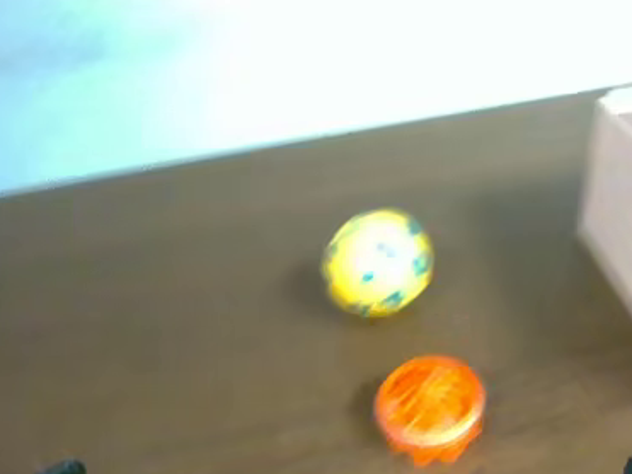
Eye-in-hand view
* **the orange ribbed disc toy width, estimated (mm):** 54
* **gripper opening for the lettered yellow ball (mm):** 68
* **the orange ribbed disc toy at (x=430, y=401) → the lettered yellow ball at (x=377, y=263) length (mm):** 91
